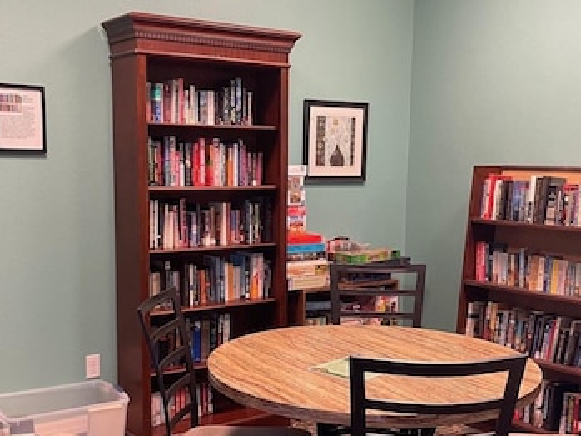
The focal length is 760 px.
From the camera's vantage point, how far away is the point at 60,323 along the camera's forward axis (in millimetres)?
3755

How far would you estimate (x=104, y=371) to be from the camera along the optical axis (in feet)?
12.8

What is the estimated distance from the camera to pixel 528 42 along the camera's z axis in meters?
4.24

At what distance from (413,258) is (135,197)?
2.08 metres

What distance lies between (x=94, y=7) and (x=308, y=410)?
248 cm

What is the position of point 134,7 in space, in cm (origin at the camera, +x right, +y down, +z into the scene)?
(-79, -105, 390)

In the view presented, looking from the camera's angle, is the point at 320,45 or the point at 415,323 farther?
the point at 320,45

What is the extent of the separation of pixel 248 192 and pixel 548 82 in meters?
1.72

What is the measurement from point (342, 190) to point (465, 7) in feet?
4.28

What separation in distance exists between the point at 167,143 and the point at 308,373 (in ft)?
5.57

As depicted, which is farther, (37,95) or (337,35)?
(337,35)

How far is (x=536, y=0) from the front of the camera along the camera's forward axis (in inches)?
165

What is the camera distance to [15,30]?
3556 millimetres

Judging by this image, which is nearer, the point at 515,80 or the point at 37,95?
the point at 37,95

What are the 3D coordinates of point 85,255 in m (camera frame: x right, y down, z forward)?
(-1.02, 0.19, 3.80)

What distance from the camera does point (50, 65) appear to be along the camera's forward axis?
3.66m

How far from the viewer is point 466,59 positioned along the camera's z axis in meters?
4.59

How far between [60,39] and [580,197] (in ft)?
8.59

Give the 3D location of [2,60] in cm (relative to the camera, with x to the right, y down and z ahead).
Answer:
(-132, -72, 353)

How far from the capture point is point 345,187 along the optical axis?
4783 millimetres

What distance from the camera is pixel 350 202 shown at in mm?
4816
